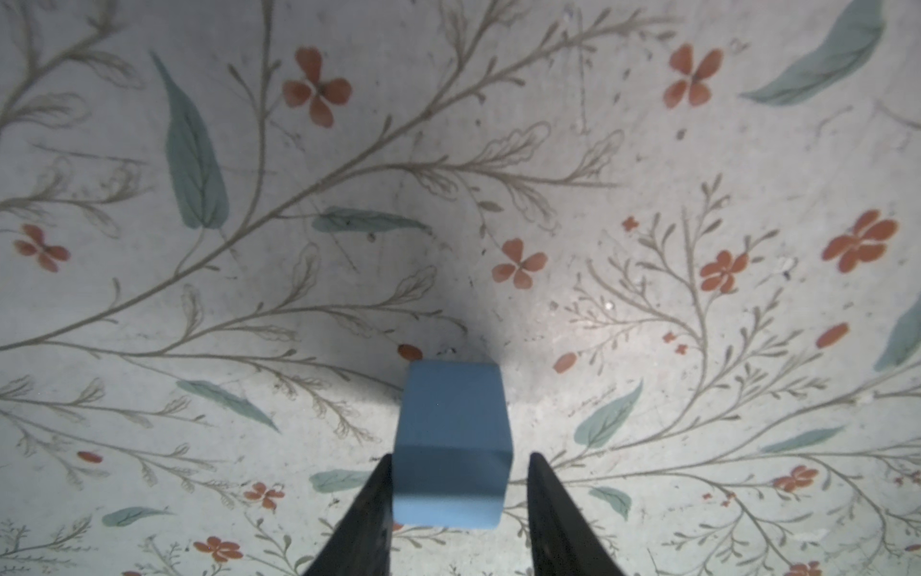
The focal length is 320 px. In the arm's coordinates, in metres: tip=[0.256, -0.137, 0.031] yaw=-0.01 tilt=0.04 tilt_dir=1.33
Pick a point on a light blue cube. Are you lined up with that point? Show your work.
Light blue cube: pixel (452, 445)
Going straight down, the gripper lands at: (458, 475)
Error right in the picture: about -0.001 m
Error up in the picture: about 0.020 m
Picture right, in the arm's axes = (cos(yaw), sin(yaw)) = (cos(-0.01), sin(-0.01)) = (1.000, -0.010)
Picture up, in the arm's axes = (-sin(yaw), cos(yaw)) = (0.010, 1.000)
Move = error right * picture right + error up * picture up = -0.001 * (1.000, -0.010) + 0.020 * (0.010, 1.000) = (-0.001, 0.020) m
Target = tip + move = (0.256, -0.137) + (-0.001, 0.020) = (0.255, -0.117) m
Distance to move = sqrt((-0.001)^2 + 0.020^2) = 0.02002 m
Lined up (within 0.02 m)? 0.02002 >= 0.02, so no
